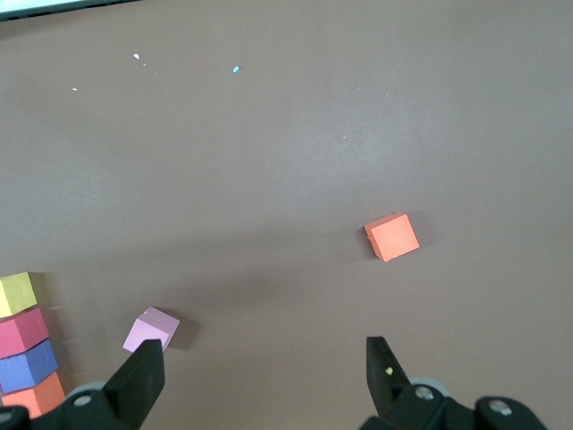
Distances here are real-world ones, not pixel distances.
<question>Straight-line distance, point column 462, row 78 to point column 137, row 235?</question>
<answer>approx 63.4 cm</answer>
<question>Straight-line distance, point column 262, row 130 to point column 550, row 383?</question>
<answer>approx 69.8 cm</answer>
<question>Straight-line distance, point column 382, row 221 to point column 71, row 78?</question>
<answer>approx 59.9 cm</answer>
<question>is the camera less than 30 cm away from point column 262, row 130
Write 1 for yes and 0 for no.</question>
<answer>0</answer>
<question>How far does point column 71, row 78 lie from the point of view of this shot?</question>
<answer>The depth is 60.8 cm.</answer>
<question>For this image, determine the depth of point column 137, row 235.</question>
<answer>Approximately 63.0 cm.</answer>
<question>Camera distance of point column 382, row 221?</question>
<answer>I'd say 57.7 cm.</answer>
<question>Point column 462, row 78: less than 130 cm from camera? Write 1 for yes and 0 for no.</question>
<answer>1</answer>
